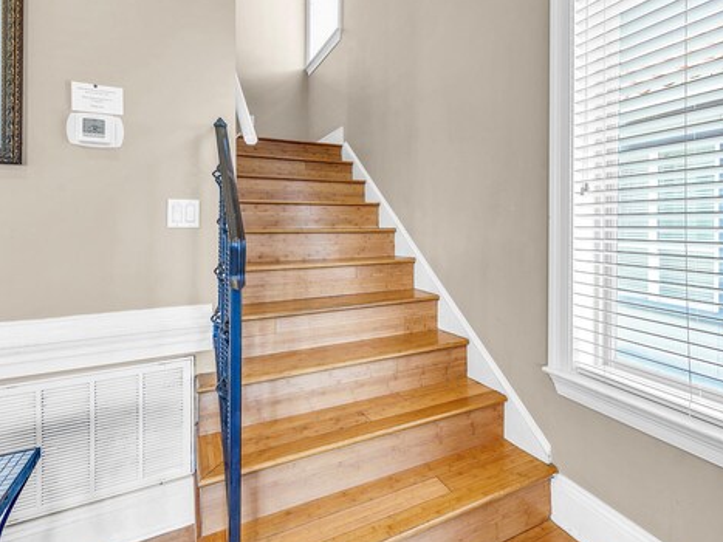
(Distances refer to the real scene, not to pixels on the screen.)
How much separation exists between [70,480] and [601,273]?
2013mm

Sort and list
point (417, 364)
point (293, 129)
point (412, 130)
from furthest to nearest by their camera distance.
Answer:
point (293, 129) → point (412, 130) → point (417, 364)

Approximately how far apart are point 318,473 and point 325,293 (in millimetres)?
1005

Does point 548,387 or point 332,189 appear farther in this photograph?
point 332,189

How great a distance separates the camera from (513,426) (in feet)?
6.12

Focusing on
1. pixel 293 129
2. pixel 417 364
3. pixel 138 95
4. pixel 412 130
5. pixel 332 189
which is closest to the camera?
pixel 138 95

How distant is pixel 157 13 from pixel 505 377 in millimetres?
2028

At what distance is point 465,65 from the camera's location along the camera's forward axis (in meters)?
2.15

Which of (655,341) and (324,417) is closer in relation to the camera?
(655,341)

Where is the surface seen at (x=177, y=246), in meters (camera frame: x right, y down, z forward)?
(-0.72, -0.09, 1.72)

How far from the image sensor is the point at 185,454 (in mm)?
1750

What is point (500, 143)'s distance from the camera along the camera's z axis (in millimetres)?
1934

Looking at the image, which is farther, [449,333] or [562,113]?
[449,333]

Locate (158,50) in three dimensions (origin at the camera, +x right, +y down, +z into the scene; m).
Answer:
(-0.76, -0.83, 1.65)

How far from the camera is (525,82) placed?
5.84 ft

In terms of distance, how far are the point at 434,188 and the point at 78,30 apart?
1706 mm

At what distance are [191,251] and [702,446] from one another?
1.82 meters

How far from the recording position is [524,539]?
62.8 inches

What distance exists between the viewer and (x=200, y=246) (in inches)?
69.3

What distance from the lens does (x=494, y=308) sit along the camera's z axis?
6.56 feet

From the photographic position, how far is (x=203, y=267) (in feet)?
5.80

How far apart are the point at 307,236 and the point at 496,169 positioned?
1085 mm

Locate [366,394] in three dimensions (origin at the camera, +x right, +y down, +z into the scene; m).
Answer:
(0.02, 0.54, 1.90)
